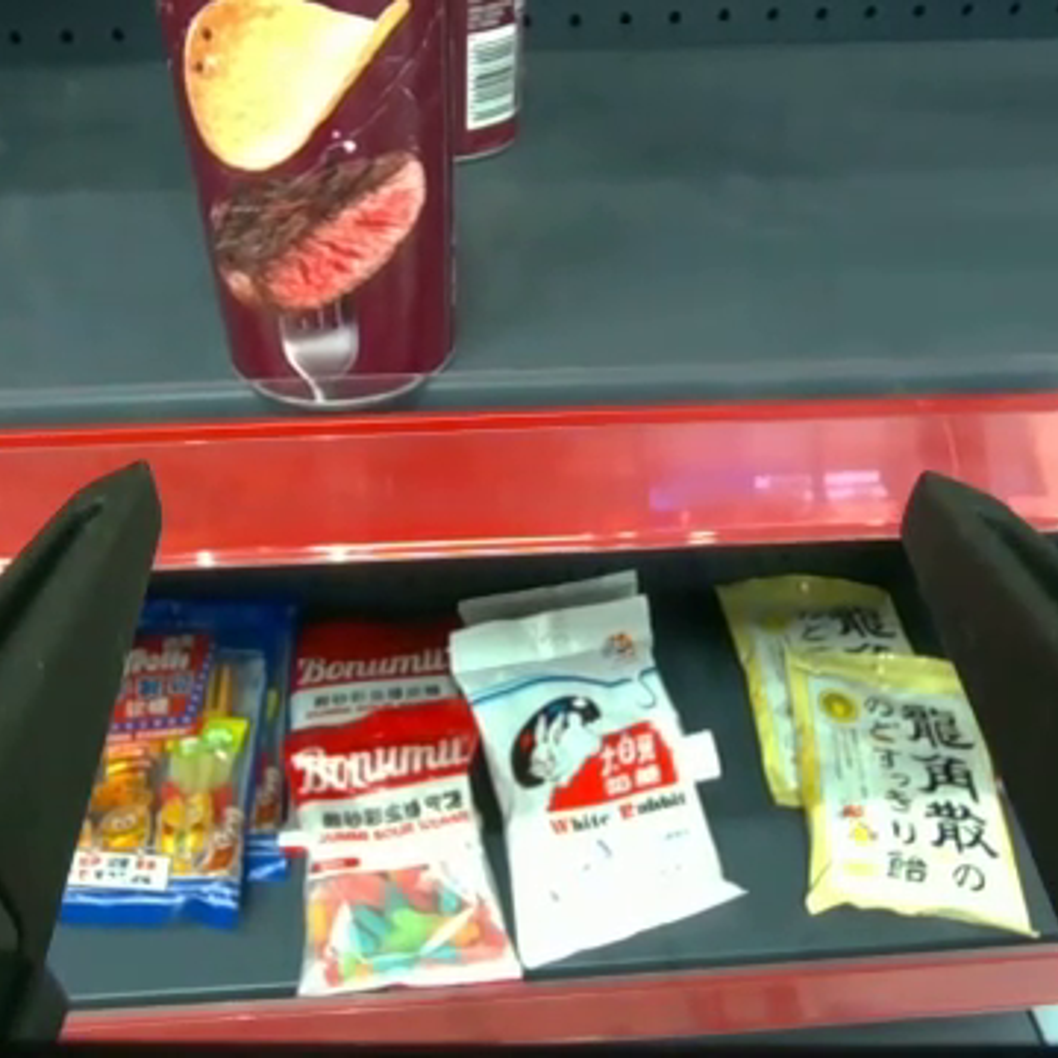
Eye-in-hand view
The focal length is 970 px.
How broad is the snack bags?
Approximately 4.9 inches.

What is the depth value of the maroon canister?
Approximately 8.6 inches.

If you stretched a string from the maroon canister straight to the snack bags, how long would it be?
Approximately 18.5 inches.

